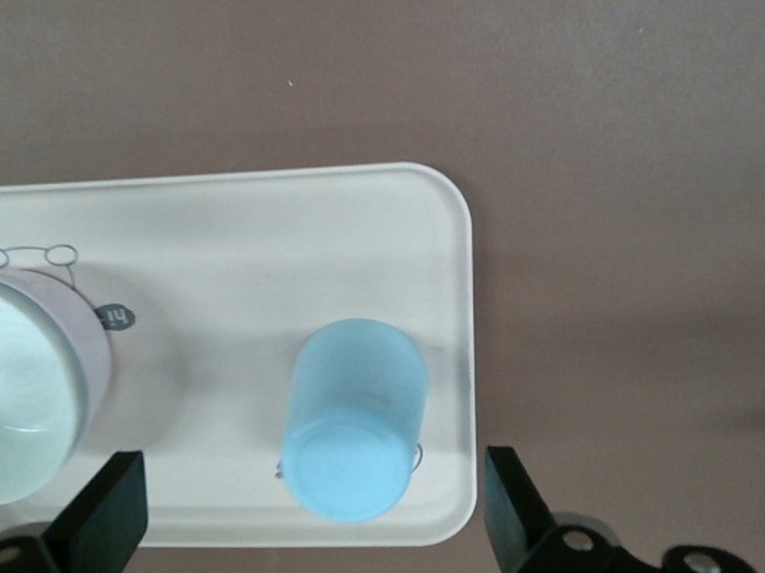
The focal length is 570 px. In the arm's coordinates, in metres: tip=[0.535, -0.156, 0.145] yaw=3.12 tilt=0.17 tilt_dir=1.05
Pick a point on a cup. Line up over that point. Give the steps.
Cup: at (353, 423)
Where the gripper would land: (357, 293)
Error right in the image ≈ 0.006 m
Error up in the image ≈ -0.024 m
Image right, in the arm's axes = (cos(yaw), sin(yaw)) = (cos(3.12), sin(3.12)) = (-1.000, 0.022)
Image up, in the arm's axes = (-sin(yaw), cos(yaw)) = (-0.022, -1.000)
Move = error right × image right + error up × image up = 0.006 × (-1.000, 0.022) + (-0.024) × (-0.022, -1.000) = (-0.005, 0.024) m
Goal = tip + move = (0.535, -0.156) + (-0.005, 0.024) = (0.530, -0.132) m
Length of the move = √((-0.005)² + 0.024²) = 0.025 m
Lined up before moving (within 0.02 m)? 0.025 ≥ 0.02, so no
